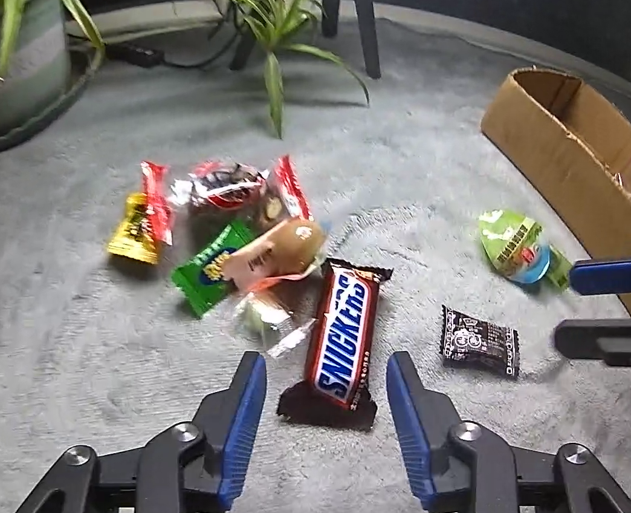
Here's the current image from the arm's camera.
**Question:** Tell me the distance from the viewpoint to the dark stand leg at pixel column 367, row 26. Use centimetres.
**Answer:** 28 centimetres

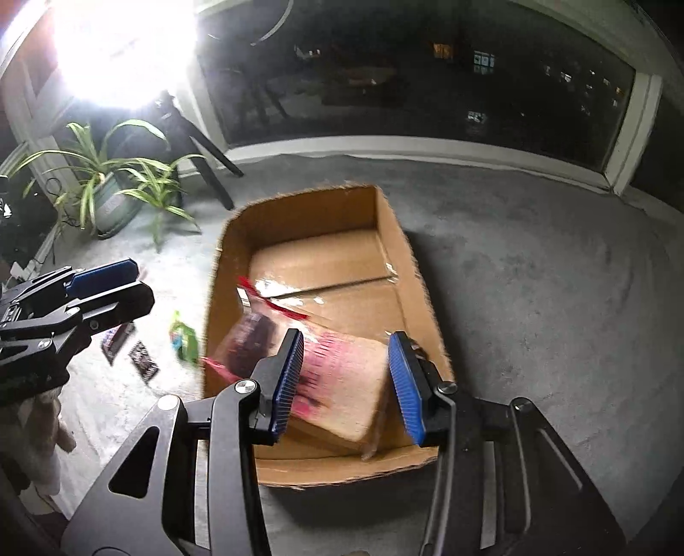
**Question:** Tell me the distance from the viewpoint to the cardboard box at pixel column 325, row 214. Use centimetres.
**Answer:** 30 centimetres

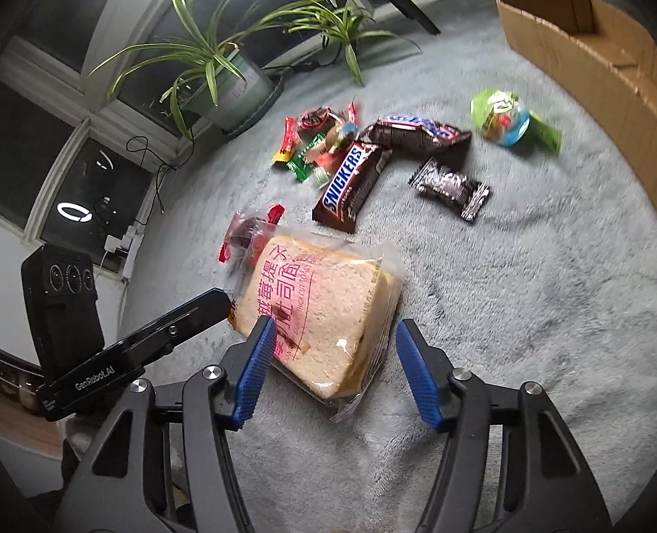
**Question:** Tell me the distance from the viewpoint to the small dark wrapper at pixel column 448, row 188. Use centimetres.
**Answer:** 15 centimetres

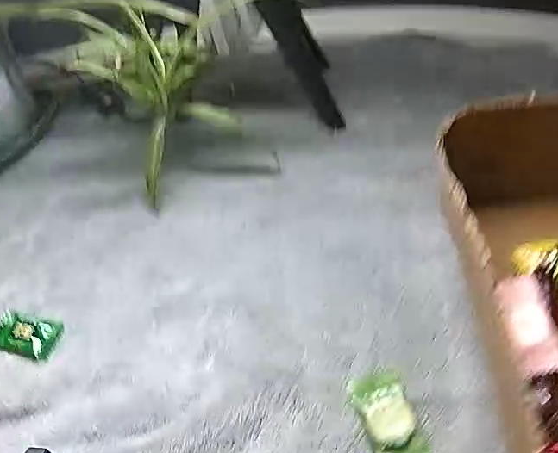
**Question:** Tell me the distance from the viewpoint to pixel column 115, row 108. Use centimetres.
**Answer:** 46 centimetres

